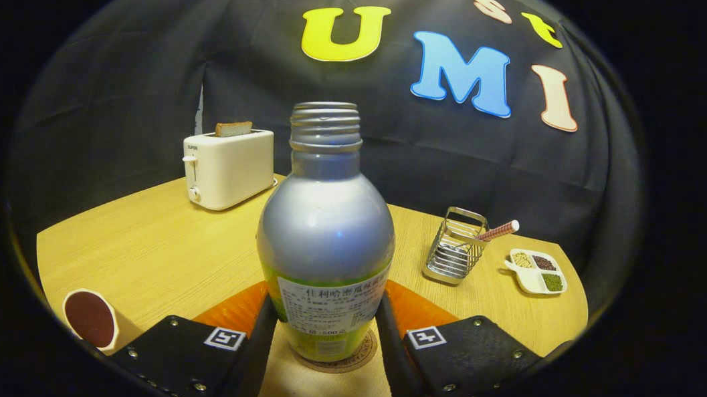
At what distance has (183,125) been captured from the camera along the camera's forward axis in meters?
0.70

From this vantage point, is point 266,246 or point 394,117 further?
point 394,117

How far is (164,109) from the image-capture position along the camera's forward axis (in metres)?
0.57

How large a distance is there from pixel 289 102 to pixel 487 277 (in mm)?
751

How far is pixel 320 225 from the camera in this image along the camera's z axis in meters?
0.07

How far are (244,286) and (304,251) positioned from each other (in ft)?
0.71

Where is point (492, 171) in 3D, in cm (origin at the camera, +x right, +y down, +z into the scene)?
(38.5, -8.1, 50.9)

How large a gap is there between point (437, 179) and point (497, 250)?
0.920 feet

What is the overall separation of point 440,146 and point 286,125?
1.598ft

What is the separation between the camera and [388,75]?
51.1 cm

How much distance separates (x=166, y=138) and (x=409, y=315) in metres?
1.04

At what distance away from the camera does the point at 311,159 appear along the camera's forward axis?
0.250 ft

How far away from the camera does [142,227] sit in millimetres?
278

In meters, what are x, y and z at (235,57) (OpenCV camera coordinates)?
(-0.467, -0.674, 0.621)

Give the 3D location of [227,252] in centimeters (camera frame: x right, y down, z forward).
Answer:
(-18.3, 9.5, 27.6)

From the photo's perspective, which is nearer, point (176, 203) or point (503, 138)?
point (176, 203)

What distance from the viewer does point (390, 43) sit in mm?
469

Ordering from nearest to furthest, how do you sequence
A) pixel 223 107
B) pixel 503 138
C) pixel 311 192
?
1. pixel 311 192
2. pixel 503 138
3. pixel 223 107

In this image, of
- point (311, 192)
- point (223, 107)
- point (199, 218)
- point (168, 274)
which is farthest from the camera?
point (223, 107)

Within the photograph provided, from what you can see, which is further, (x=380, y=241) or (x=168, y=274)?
(x=168, y=274)

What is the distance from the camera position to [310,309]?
0.08 metres

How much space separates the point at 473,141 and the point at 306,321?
591 millimetres

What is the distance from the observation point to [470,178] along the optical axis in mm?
539
